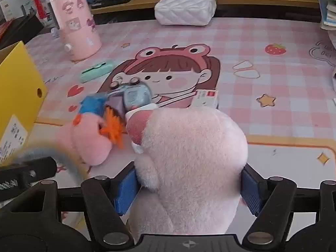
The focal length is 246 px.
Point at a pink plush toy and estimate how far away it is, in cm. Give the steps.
Position in the image: (193, 163)
Endpoints: (137, 173), (240, 173)
Size in the image = 240 - 137 = 103 px
Actual size: about 5.1 cm
Depth = focal length * actual size / size in the image = 246 * 5.1 / 103 = 12.2 cm
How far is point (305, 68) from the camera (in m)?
0.349
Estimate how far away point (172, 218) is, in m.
0.111
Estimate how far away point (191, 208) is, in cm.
11.2
